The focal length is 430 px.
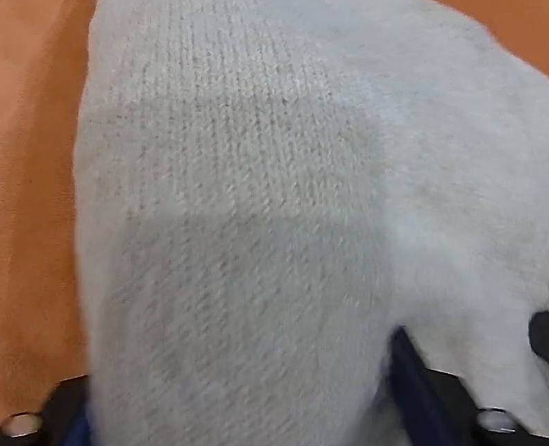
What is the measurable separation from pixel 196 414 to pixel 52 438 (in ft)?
0.099

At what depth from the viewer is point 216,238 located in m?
0.093

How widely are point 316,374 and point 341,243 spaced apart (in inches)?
1.27

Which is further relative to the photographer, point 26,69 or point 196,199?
point 26,69

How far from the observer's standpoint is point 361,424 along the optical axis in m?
0.094

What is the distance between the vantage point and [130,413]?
0.079 m

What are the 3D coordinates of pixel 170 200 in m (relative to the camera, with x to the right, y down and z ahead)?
(-0.023, -0.005, 0.092)

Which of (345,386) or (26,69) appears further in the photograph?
(26,69)

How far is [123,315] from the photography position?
0.085 m

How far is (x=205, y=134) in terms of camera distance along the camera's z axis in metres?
0.100

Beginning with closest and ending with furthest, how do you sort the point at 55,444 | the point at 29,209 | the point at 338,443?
the point at 55,444, the point at 338,443, the point at 29,209

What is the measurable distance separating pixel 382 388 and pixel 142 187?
0.076m

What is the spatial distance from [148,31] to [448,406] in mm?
122

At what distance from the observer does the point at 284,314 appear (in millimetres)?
92

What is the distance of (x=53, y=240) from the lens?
0.133 m

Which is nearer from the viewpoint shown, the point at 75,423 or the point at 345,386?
the point at 75,423

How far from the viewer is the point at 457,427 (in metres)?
0.072

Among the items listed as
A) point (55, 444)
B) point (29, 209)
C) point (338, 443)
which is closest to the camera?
point (55, 444)

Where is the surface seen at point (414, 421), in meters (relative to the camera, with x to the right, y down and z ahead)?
(0.032, 0.045, 0.086)

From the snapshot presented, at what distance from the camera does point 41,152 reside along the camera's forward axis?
14.1cm

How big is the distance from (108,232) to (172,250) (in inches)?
0.61

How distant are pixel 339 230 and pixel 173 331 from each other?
0.046 meters

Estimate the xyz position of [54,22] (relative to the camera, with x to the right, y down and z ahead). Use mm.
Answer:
(-99, -91, 160)
